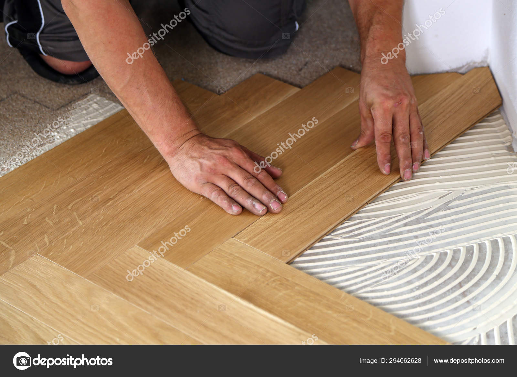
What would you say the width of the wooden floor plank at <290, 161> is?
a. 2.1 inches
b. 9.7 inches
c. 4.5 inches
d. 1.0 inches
c

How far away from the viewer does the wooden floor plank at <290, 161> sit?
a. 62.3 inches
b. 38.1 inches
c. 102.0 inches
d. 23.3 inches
b

